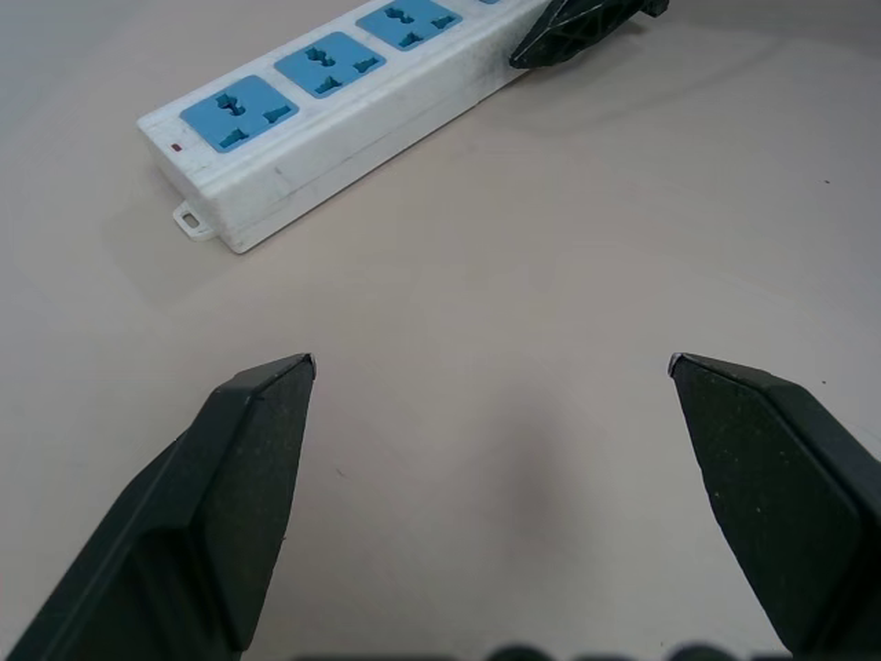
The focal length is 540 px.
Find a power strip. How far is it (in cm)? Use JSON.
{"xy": [267, 141], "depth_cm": 17.9}
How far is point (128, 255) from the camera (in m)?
0.205
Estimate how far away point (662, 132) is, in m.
0.228
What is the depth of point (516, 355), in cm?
17.3
